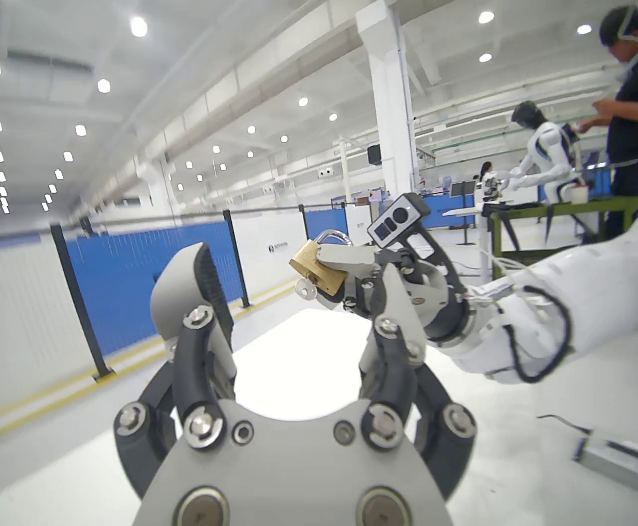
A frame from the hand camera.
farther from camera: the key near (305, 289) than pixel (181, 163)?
No.
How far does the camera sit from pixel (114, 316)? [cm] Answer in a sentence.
In camera coordinates, pixel (114, 316) has a depth of 182 centimetres.
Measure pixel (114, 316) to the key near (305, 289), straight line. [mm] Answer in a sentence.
In the real scene, pixel (114, 316) and the key near (305, 289) are separated by 2223 millimetres, point to point.
